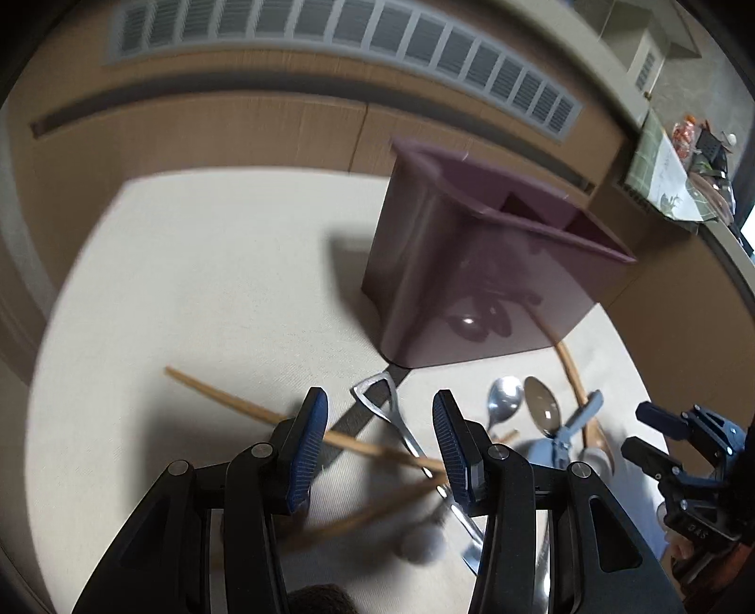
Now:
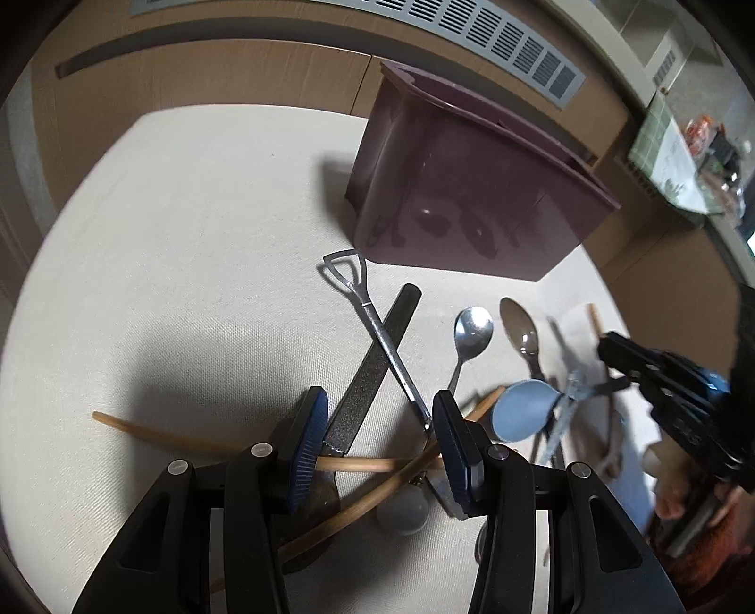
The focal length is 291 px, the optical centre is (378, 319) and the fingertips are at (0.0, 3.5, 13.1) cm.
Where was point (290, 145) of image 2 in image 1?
[293, 219]
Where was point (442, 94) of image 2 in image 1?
[467, 183]
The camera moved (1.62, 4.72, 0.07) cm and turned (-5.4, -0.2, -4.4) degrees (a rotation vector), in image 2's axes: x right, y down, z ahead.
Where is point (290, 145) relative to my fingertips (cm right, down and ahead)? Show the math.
Match in image 1: (293, 219)
Lens distortion: too large to triangulate
Depth by eye ≈ 21.2 cm
Right of the camera ≈ -7.7 cm
Down from the camera ≈ -15.2 cm
From the fingertips = (right, down, depth) - fingertips = (-7.7, -15.2, 21.2) - (0.0, 3.5, 13.1) = (-7.7, -18.7, 8.1) cm
If I closed now, would that point be between the fingertips? no
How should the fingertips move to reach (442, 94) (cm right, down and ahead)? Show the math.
Match in image 1: (467, 183)
Lens distortion: too large to triangulate
Depth by eye ≈ 14.1 cm
Right of the camera ≈ 4.1 cm
Down from the camera ≈ -14.4 cm
From the fingertips = (right, down, depth) - fingertips = (4.1, -14.4, 14.1) - (0.0, 3.5, 13.1) = (4.1, -17.9, 1.0) cm
If I closed now, would that point be between the fingertips? no
